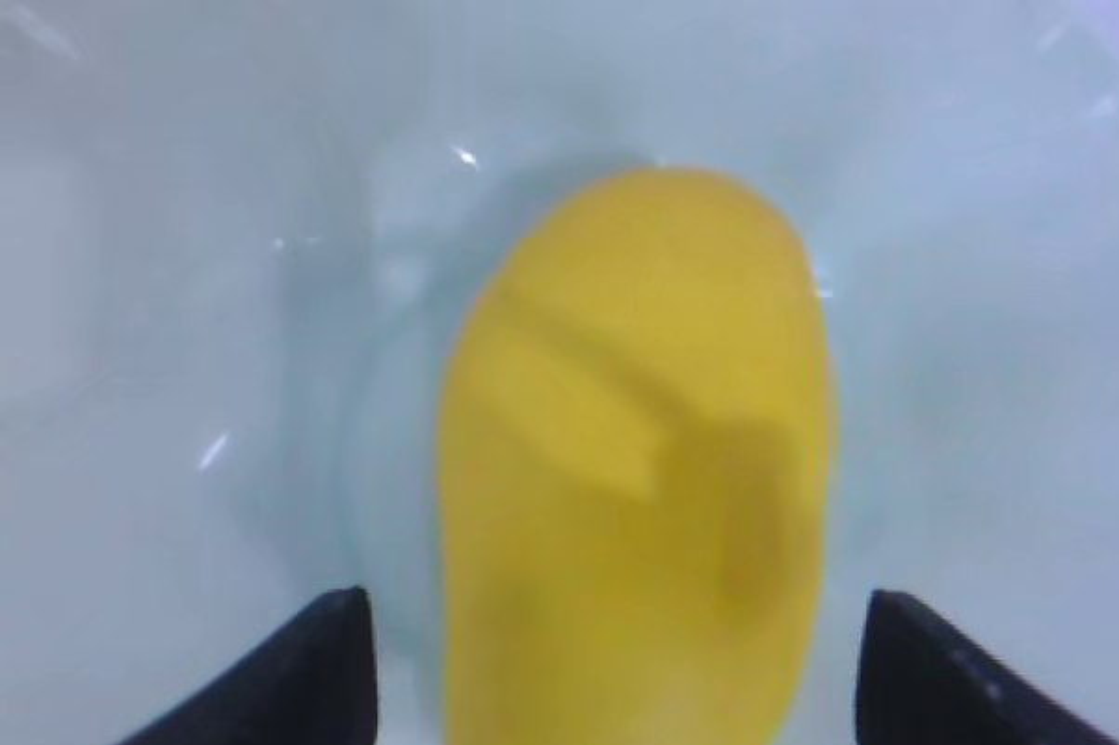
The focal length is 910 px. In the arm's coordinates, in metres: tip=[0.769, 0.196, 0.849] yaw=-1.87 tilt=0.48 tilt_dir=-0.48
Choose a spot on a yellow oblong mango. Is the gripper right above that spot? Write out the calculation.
Yellow oblong mango: at (631, 522)
Where the gripper would land: (603, 639)
Gap right in the image ≈ 0.003 m
Gap up in the image ≈ 0.017 m
Image right, in the arm's axes = (cos(yaw), sin(yaw)) = (cos(-1.87), sin(-1.87)) = (-0.295, -0.956)
Image up, in the arm's axes = (-sin(yaw), cos(yaw)) = (0.956, -0.295)
Move = gap right × image right + gap up × image up = 0.003 × (-0.295, -0.956) + 0.017 × (0.956, -0.295) = (0.015, -0.008) m
Target = tip + move = (0.769, 0.196) + (0.015, -0.008) = (0.784, 0.188) m
Distance to move = √(0.015² + (-0.008)²) = 0.017 m
Lined up (within 0.02 m)? 0.017 < 0.02, so yes
